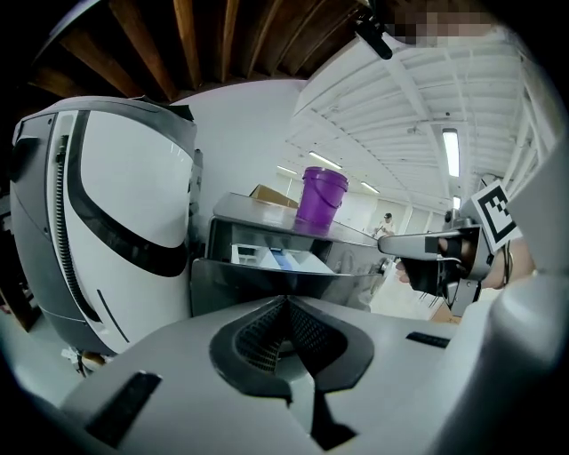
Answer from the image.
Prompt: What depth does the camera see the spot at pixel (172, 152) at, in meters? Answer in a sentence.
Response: From the lens, the spot at pixel (172, 152) is about 0.260 meters away.

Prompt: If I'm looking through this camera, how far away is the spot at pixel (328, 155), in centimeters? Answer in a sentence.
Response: From the lens, the spot at pixel (328, 155) is about 370.3 centimeters away.

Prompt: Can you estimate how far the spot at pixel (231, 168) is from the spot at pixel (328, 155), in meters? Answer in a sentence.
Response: A string stretched from the spot at pixel (328, 155) to the spot at pixel (231, 168) would measure 3.403 meters.

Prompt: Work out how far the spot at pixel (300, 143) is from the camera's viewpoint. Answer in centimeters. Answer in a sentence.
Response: Along the camera's viewing axis, the spot at pixel (300, 143) is 356.0 centimeters out.

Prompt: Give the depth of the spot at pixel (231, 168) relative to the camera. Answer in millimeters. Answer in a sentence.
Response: Relative to the camera, the spot at pixel (231, 168) sits at a depth of 1382 millimeters.

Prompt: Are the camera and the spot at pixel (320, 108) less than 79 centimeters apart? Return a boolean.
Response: false

